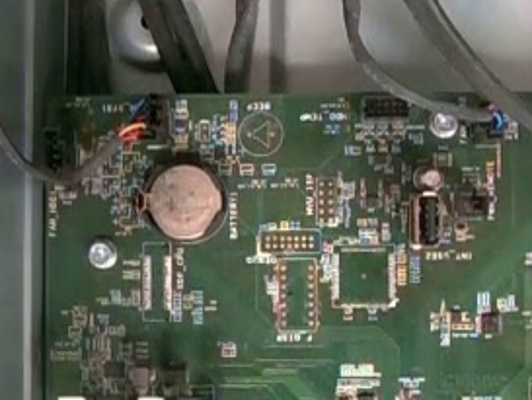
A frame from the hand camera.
How far into the scene is the coin battery, counting from the camera?
approximately 20.9 centimeters
How wide does the coin battery measure?
approximately 2.2 centimeters
